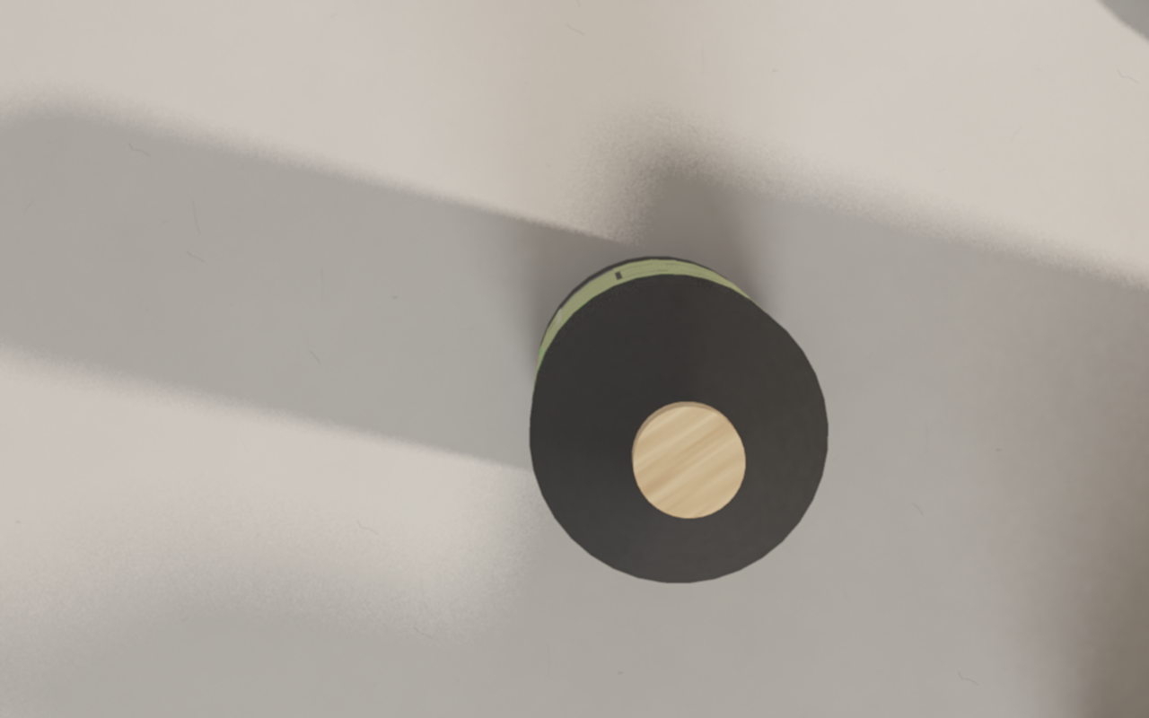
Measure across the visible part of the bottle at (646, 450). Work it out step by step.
Actual size ≈ 8.7 cm
Opposite edges: (571, 538), (766, 313)
Apparent size = sqrt((766 - 571)^2 + (538 - 313)^2) = 298 px
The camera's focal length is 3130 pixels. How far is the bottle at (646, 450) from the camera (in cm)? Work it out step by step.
Depth = focal length * actual size / apparent size = 3130 * 8.7 / 298 = 91.4 cm
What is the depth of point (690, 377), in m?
0.872
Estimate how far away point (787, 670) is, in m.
1.158
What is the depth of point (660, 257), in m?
1.138
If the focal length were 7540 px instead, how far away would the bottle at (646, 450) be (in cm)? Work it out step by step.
Depth = focal length * actual size / apparent size = 7540 * 8.7 / 298 = 220.1 cm
